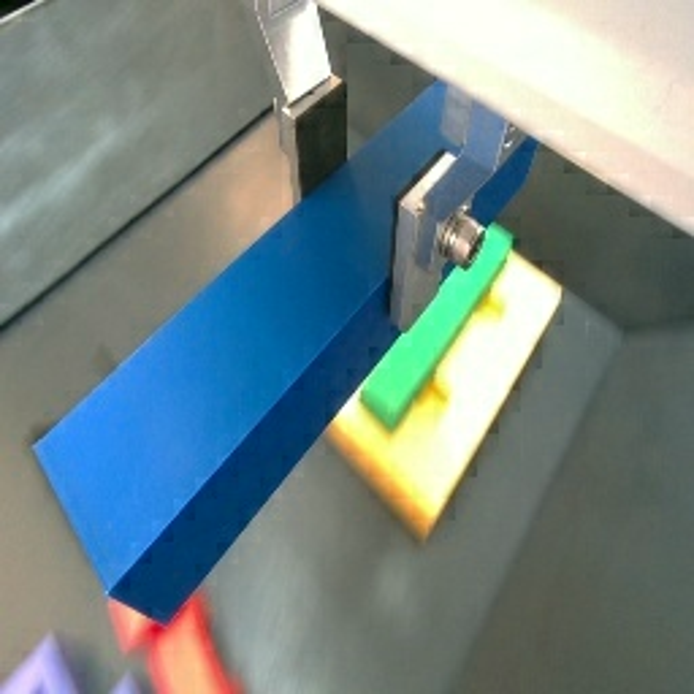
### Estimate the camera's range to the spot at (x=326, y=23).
582 millimeters

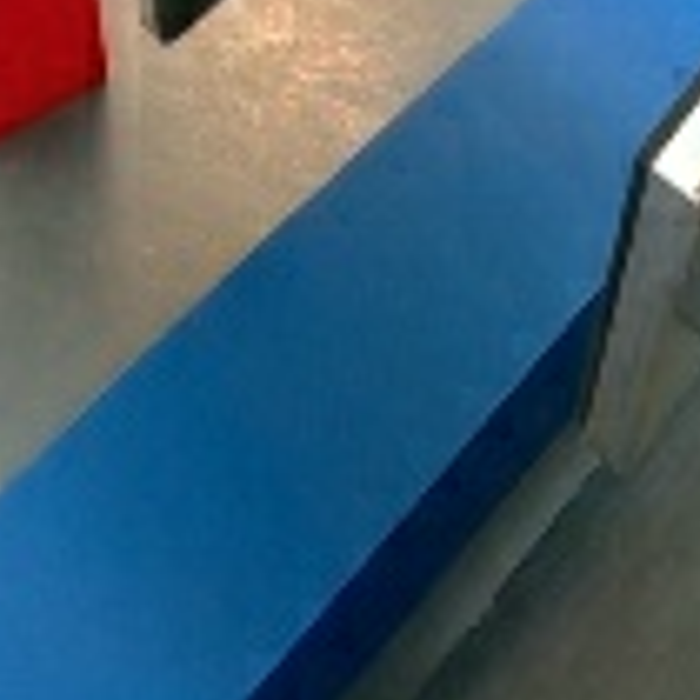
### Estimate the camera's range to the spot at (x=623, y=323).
124 millimeters

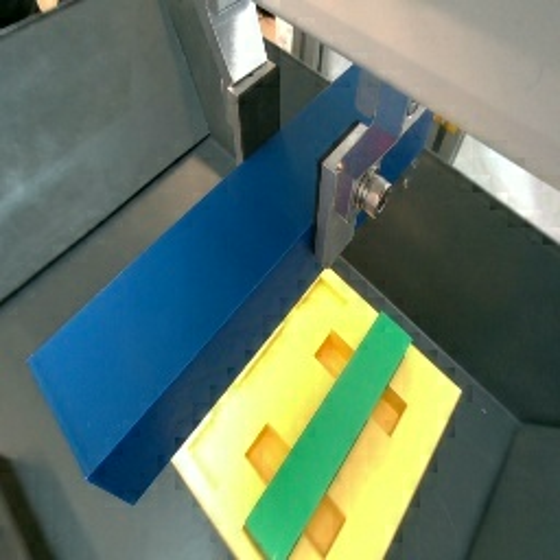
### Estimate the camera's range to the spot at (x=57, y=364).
108 millimeters

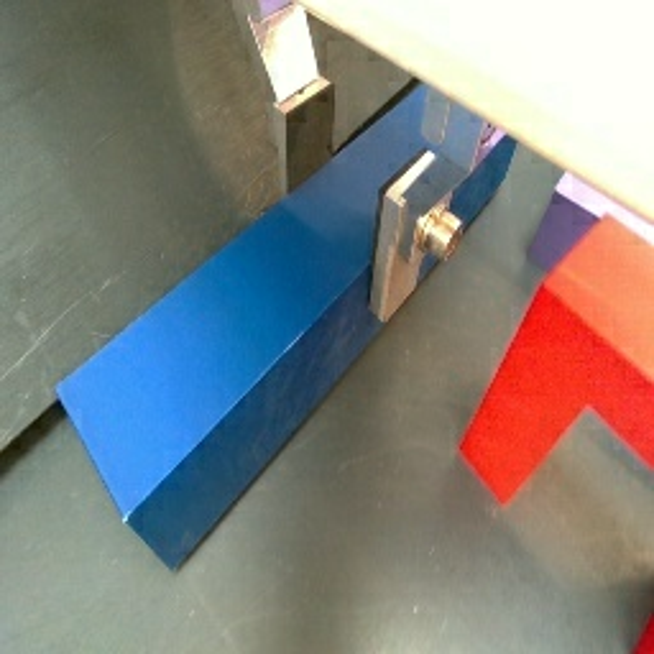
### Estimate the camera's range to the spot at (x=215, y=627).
116 millimeters

